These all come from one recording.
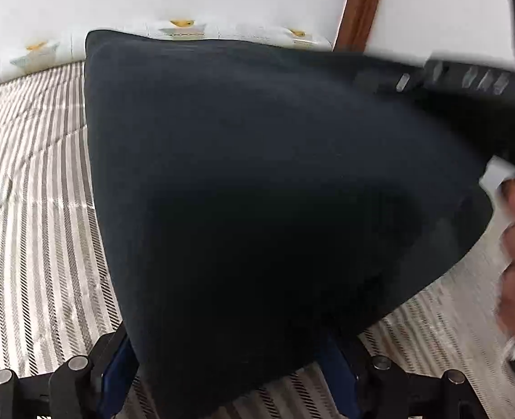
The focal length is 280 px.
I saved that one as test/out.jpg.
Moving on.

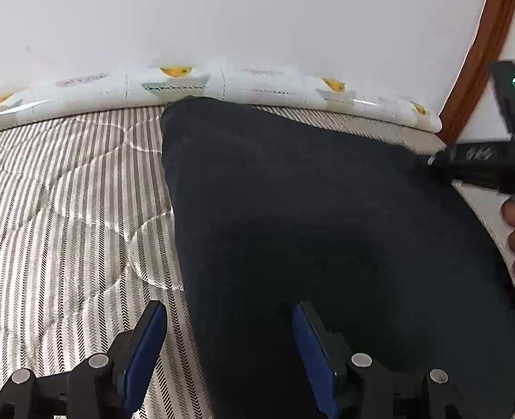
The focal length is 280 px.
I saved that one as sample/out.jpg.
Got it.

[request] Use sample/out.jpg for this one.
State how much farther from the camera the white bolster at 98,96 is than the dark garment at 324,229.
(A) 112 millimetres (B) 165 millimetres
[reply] (A) 112 millimetres
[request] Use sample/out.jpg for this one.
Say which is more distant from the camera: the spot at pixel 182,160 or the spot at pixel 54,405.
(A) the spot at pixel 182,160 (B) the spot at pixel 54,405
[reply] (A) the spot at pixel 182,160
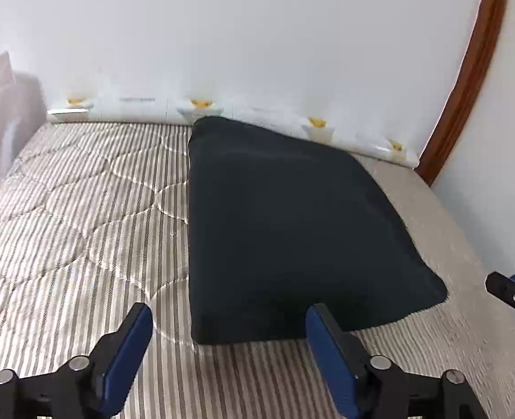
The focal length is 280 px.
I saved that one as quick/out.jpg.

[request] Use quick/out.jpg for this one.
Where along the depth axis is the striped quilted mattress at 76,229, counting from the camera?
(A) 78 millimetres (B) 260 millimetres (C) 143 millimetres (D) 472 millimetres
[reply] (B) 260 millimetres
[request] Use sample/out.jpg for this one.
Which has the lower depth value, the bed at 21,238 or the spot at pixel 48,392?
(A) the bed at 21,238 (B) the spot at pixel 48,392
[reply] (B) the spot at pixel 48,392
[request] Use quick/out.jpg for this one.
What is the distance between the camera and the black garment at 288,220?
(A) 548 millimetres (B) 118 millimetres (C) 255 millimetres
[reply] (C) 255 millimetres
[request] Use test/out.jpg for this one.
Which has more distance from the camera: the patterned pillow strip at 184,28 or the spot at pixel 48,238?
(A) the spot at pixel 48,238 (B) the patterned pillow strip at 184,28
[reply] (B) the patterned pillow strip at 184,28
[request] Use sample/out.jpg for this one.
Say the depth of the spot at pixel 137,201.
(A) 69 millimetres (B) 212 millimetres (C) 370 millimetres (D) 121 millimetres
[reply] (B) 212 millimetres
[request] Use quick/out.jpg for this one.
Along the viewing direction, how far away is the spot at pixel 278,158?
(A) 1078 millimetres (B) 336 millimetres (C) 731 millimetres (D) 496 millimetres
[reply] (B) 336 millimetres
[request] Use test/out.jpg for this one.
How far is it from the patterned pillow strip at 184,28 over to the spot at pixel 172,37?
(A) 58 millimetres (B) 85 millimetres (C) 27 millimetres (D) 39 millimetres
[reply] (C) 27 millimetres
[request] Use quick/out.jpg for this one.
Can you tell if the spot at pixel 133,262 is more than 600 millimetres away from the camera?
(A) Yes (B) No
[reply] (B) No
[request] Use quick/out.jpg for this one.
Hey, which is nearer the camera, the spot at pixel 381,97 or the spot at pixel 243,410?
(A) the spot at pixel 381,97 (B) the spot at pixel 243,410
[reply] (B) the spot at pixel 243,410
